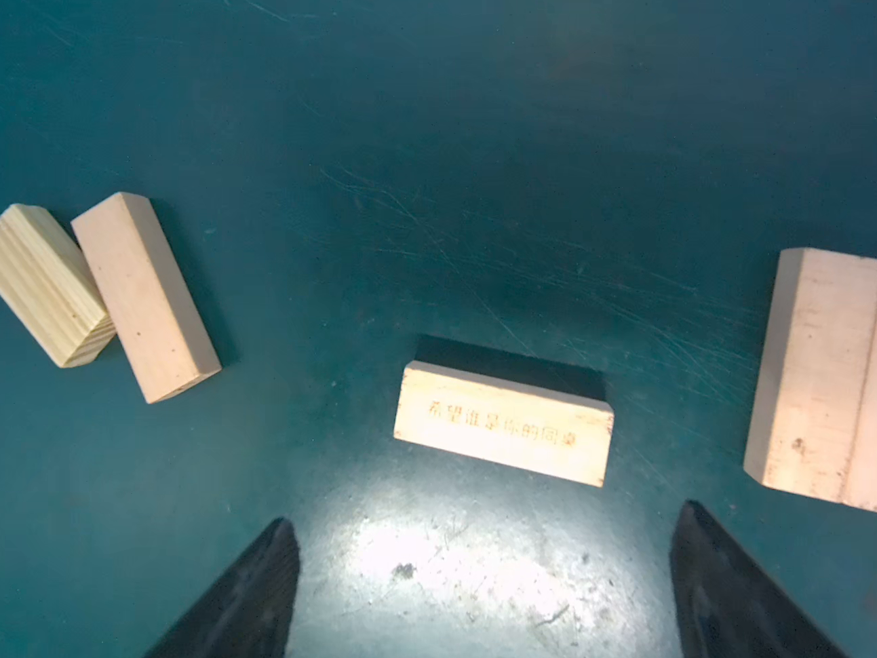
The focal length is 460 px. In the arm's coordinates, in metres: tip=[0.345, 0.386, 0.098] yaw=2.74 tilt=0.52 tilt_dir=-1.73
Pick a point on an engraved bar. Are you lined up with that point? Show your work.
Engraved bar: at (503, 429)
Spot straight below the gripper: (485, 440)
Gap right in the picture: about 0.007 m
Gap up in the picture: about 0.004 m
Picture right, in the arm's axes = (cos(yaw), sin(yaw)) = (cos(2.74), sin(2.74)) = (-0.920, 0.391)
Picture up, in the arm's axes = (-sin(yaw), cos(yaw)) = (-0.391, -0.920)
Move = gap right * picture right + gap up * picture up = 0.007 * (-0.920, 0.391) + 0.004 * (-0.391, -0.920) = (-0.008, -0.001) m
Target = tip + move = (0.345, 0.386) + (-0.008, -0.001) = (0.337, 0.385) m
Length of the move = sqrt((-0.008)^2 + (-0.001)^2) = 0.008 m
Lined up (within 0.02 m)? 0.008 < 0.02, so yes
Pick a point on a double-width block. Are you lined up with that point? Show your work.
Double-width block: at (856, 384)
Spot straight below the gripper: (485, 440)
Gap right in the picture: about 0.120 m
Gap up in the picture: about 0.019 m
Picture right, in the arm's axes = (cos(yaw), sin(yaw)) = (cos(2.74), sin(2.74)) = (-0.920, 0.391)
Picture up, in the arm's axes = (-sin(yaw), cos(yaw)) = (-0.391, -0.920)
Move = gap right * picture right + gap up * picture up = 0.120 * (-0.920, 0.391) + 0.019 * (-0.391, -0.920) = (-0.118, 0.029) m
Target = tip + move = (0.345, 0.386) + (-0.118, 0.029) = (0.227, 0.415) m
Length of the move = sqrt((-0.118)^2 + 0.029^2) = 0.122 m
Lined up (within 0.02 m)? 0.122 >= 0.02, so no
